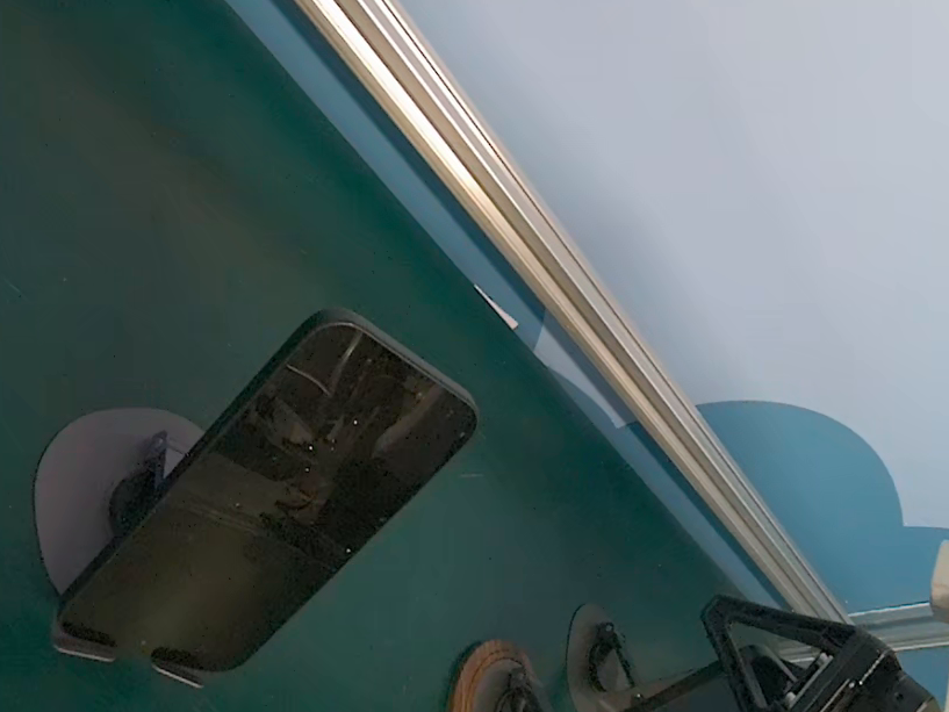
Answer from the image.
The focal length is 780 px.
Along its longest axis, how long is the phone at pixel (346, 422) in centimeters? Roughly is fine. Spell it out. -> fourteen centimetres
